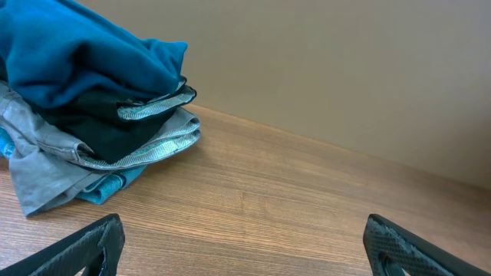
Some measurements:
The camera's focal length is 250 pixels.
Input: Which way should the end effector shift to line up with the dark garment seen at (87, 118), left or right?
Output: Left, I think.
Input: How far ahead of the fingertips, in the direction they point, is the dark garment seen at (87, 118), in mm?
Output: The dark garment seen at (87, 118) is 158 millimeters ahead.
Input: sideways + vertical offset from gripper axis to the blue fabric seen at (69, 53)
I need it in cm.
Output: To center the blue fabric seen at (69, 53) on the tool axis, the gripper moves 14.6 centimeters to the left and 4.6 centimeters up.
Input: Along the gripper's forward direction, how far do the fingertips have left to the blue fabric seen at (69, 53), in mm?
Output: Around 143 millimeters to go.
